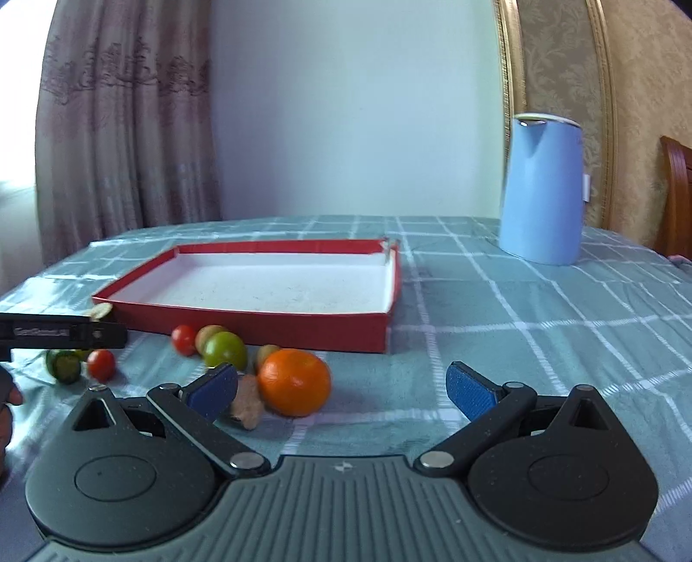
Input: Along the viewing direction, how far away is the blue kettle located at (543, 188)?
Output: The camera is 39.6 cm from the blue kettle located at (543, 188).
Input: Depth of the surface at (540, 84) from the viewer?
Output: 72.2 cm from the camera.
Input: What distance is the surface at (183, 185) from the camera at?
Output: 124.0 cm.
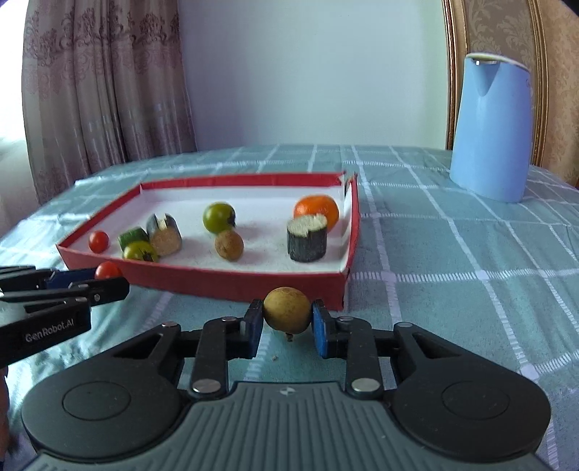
Input: Along the viewing direction, how far away is the tan longan located at (287, 309)?
Output: The camera is 13.0 cm from the tan longan located at (287, 309).
Input: Depth of the surface at (422, 129) from the viewer?
Output: 88.3 cm from the camera.
Input: What distance is the surface at (428, 250) from the camera at?
Output: 23.2 cm.
